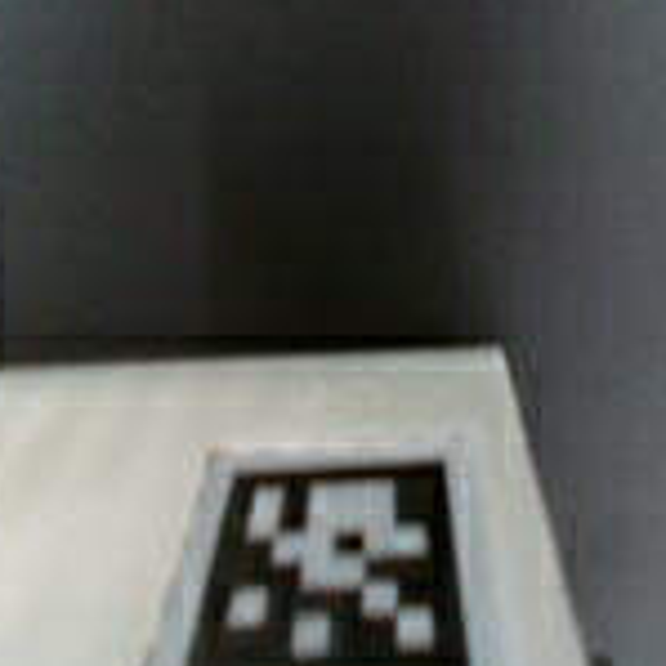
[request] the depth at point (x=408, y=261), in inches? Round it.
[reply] Approx. 3 inches.
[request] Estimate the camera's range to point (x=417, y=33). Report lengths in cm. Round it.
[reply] Approx. 8 centimeters.
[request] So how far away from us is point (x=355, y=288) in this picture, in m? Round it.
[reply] Approx. 0.09 meters.
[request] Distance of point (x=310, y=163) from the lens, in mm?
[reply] Approx. 83 millimeters.
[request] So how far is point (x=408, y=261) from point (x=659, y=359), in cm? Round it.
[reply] Approx. 3 centimeters.
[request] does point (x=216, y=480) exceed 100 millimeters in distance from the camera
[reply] No.
